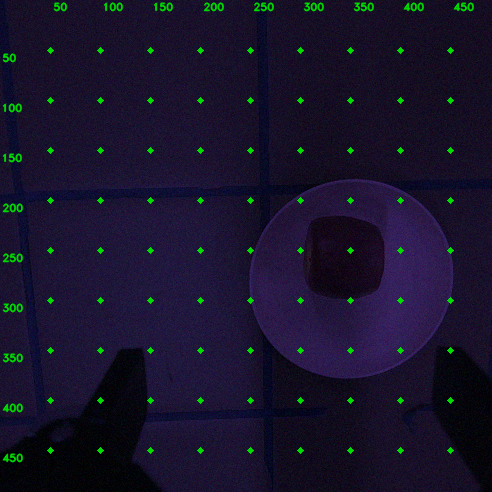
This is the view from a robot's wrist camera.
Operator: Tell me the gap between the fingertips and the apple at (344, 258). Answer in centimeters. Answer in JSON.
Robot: {"answer_cm": 25.5}
